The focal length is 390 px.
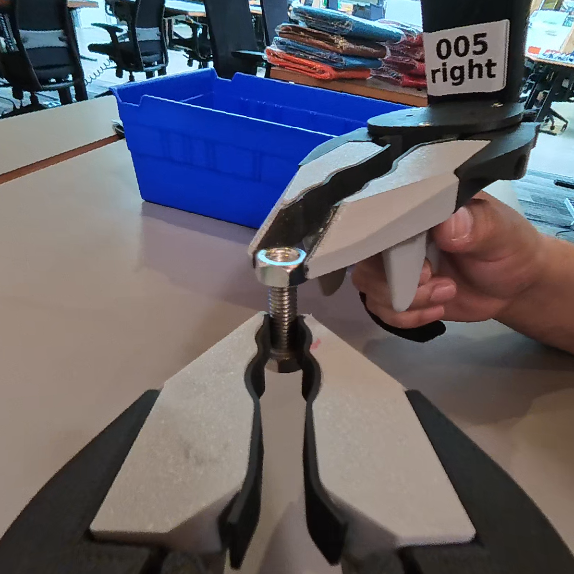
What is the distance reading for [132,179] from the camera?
0.490 metres

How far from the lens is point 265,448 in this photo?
7.78 inches

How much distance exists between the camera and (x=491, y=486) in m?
0.067

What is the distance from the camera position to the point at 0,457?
17.6cm

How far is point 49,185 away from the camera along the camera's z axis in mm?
445

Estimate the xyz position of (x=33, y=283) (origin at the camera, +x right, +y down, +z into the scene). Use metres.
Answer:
(-0.191, 0.000, 0.296)

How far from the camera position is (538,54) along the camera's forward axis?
5225 mm

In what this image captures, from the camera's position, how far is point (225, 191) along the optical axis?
0.403 m

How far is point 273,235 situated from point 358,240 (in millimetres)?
30

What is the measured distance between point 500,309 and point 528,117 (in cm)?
10.7

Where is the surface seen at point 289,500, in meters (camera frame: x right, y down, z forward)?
(0.002, 0.105, 0.174)

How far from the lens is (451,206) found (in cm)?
14.6

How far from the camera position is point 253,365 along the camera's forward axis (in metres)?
0.103

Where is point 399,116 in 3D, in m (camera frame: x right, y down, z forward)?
(0.059, -0.086, 0.222)
